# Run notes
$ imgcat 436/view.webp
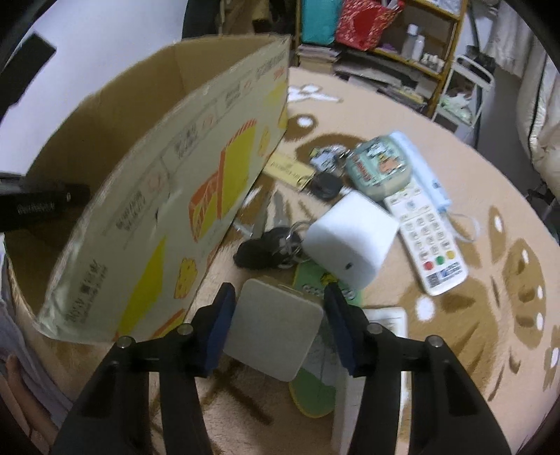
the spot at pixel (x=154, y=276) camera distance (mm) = 93
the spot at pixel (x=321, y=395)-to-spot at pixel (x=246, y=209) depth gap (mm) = 72
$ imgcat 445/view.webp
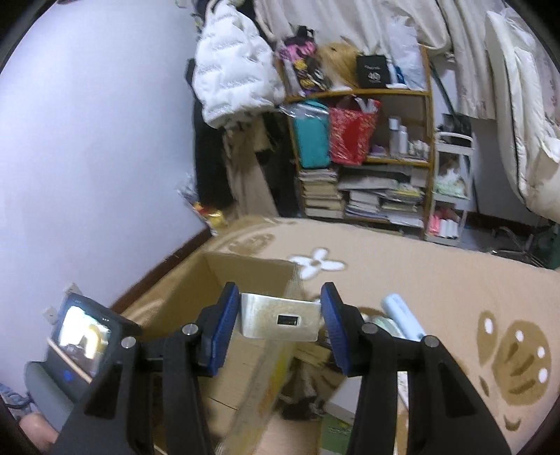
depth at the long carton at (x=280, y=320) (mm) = 109
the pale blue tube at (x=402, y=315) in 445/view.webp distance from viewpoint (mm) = 244
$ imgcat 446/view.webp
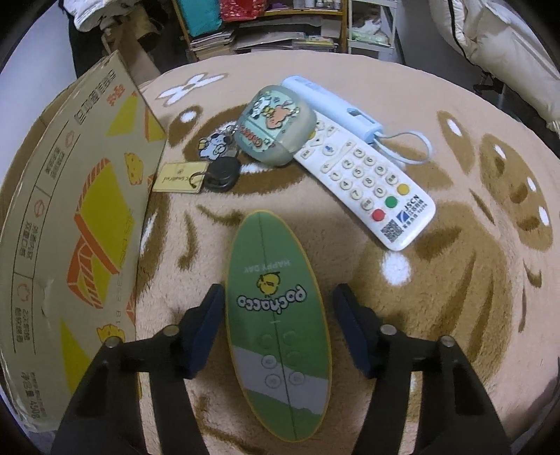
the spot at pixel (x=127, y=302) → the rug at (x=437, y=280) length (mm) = 209
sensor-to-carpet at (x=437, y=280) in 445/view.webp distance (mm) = 298
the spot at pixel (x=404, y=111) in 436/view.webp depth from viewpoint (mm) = 291
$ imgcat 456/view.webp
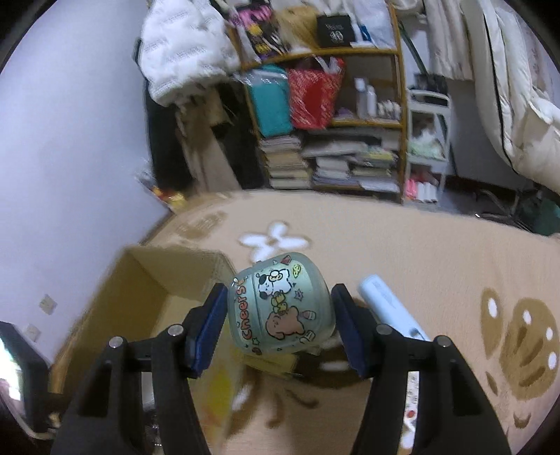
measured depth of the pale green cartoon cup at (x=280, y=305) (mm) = 95
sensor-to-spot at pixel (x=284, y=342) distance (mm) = 92
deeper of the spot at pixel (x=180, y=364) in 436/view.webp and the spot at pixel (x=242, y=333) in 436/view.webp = spot at pixel (x=242, y=333) in 436/view.webp
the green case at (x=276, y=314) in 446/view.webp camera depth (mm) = 106
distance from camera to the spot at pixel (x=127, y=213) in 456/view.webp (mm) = 951
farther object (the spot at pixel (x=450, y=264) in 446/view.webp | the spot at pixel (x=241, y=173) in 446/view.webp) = spot at pixel (x=241, y=173) in 446/view.webp
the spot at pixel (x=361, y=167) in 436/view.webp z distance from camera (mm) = 178
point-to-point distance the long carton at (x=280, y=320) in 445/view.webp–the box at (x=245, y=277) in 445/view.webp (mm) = 187
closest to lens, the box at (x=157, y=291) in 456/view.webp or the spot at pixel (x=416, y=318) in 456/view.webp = spot at pixel (x=416, y=318) in 456/view.webp
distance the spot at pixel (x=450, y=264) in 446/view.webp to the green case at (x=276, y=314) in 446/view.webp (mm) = 120
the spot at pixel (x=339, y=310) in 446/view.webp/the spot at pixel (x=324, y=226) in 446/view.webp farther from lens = spot at pixel (x=324, y=226) in 446/view.webp
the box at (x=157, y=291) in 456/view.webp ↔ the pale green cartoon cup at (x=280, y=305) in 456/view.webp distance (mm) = 232
